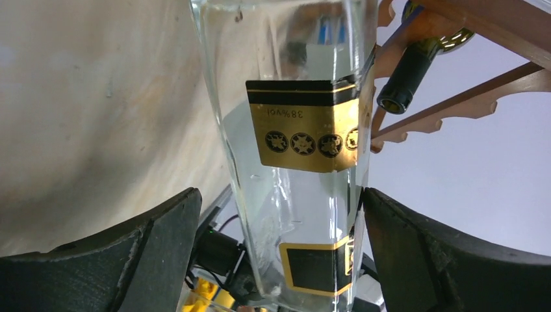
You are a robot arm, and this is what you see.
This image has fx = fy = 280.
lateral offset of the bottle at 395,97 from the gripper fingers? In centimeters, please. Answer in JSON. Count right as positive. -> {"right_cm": 10.6}
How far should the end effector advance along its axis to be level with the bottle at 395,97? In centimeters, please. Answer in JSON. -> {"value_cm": 12.6}
